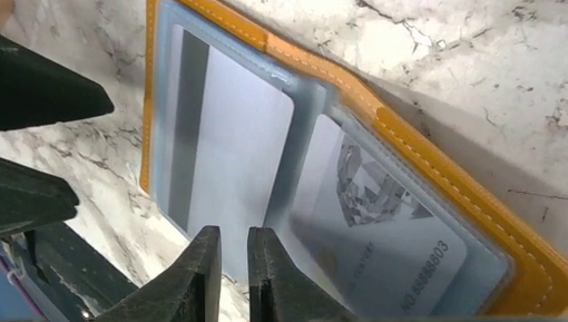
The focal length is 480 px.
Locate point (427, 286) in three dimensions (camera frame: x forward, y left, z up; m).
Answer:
(0.115, -0.034, -0.030)

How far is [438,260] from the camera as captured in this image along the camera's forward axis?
111 mm

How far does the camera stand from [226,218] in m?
0.177

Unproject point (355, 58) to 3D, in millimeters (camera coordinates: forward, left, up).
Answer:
(130, -19, 27)

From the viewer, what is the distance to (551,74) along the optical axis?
3.98 inches

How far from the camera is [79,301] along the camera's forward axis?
0.379 m

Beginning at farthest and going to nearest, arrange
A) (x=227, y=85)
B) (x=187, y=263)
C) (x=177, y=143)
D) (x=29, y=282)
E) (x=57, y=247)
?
(x=29, y=282) → (x=57, y=247) → (x=177, y=143) → (x=227, y=85) → (x=187, y=263)

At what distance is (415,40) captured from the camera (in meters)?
0.118

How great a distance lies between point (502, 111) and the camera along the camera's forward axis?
11.0 cm

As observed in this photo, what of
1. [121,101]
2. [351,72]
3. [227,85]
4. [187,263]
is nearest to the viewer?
[187,263]

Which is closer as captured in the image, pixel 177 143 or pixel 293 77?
pixel 293 77

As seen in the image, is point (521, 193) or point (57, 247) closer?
point (521, 193)

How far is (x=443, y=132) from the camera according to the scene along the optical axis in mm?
121

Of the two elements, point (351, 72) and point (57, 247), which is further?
point (57, 247)

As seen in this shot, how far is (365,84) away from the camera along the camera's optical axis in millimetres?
131

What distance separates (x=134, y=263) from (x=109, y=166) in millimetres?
64

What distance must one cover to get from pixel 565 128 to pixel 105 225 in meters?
0.255

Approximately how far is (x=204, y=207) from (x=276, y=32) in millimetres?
74

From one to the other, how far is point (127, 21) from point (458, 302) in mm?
159

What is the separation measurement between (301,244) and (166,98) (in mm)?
72

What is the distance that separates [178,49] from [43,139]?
19.0 cm

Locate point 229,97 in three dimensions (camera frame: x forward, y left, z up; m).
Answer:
(0.152, 0.017, 0.020)

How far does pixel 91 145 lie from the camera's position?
0.854 feet
